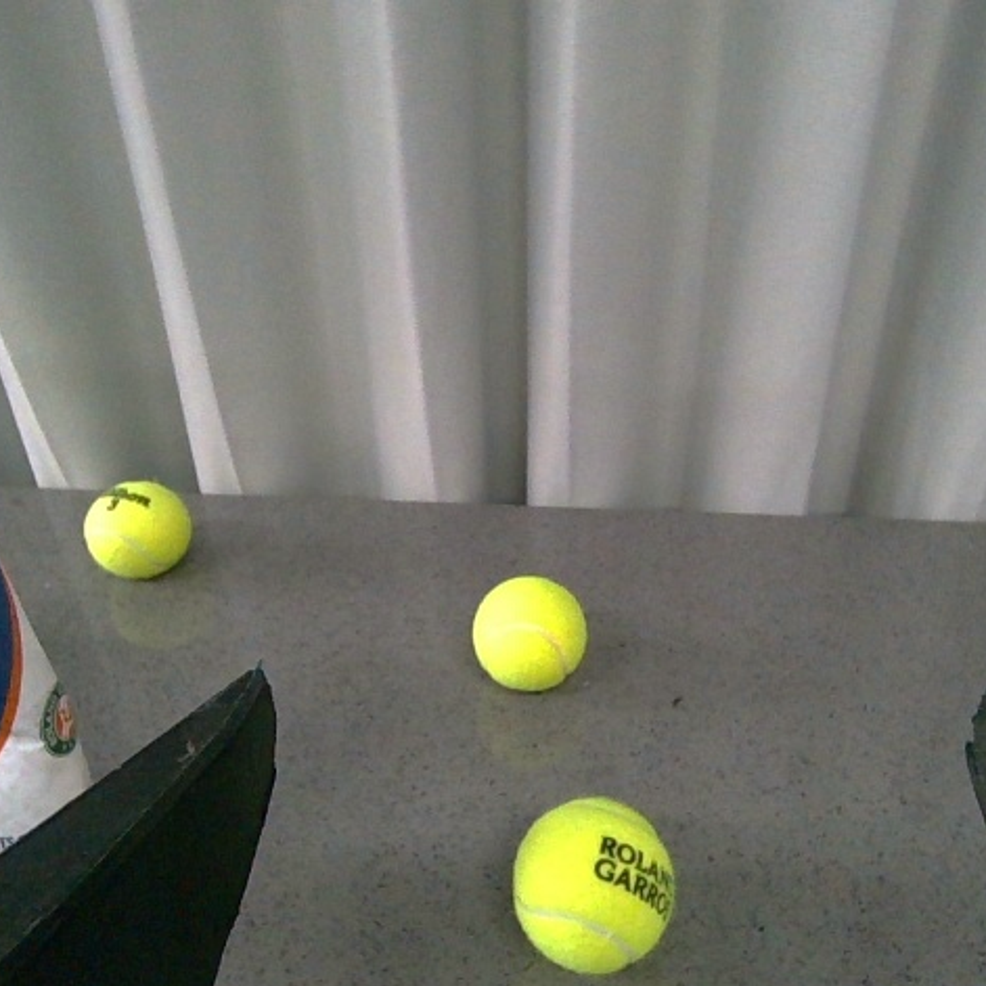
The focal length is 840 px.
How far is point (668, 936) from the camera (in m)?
0.367
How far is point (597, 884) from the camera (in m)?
0.325
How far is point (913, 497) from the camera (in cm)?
71.0
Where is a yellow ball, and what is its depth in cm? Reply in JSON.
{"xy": [593, 874], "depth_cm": 32.6}
